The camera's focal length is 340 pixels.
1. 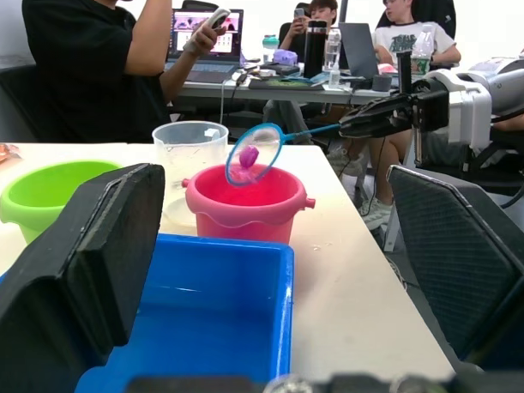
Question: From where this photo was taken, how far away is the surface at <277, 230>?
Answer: 30.9 cm

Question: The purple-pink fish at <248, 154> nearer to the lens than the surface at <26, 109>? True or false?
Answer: true

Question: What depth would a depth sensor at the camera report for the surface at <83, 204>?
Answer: 6.6 cm

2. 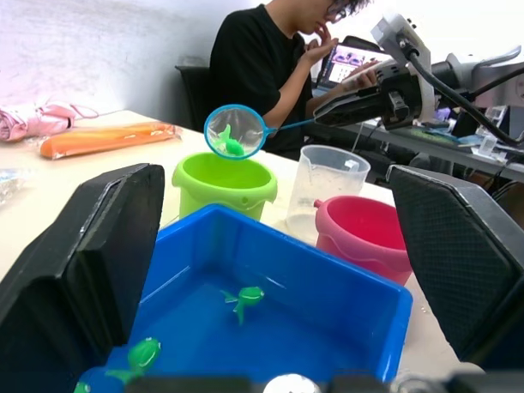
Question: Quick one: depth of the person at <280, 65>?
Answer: 101.8 cm

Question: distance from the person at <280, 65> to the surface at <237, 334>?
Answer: 89.9 cm

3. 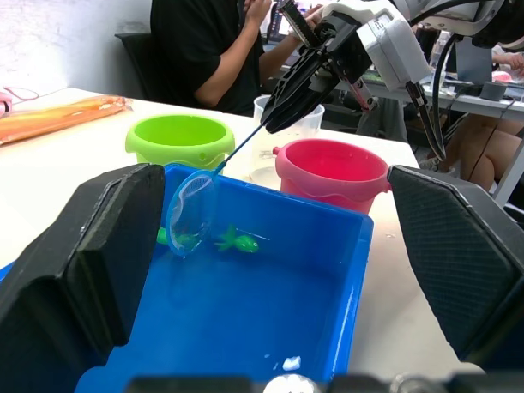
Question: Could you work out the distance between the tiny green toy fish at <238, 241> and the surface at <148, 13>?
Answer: 101.0 cm

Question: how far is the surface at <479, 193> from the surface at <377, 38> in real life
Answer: 18.5 cm

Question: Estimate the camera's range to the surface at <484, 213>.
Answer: 6.7 cm

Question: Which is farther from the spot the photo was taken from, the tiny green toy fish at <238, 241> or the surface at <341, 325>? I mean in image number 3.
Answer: the tiny green toy fish at <238, 241>

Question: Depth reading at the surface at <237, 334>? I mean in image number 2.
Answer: 28.2 cm

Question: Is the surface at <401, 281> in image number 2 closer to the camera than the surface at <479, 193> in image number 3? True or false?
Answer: false

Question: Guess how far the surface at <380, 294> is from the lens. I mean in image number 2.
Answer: 27.0 cm

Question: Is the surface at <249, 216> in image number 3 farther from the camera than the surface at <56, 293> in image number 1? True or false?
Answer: true

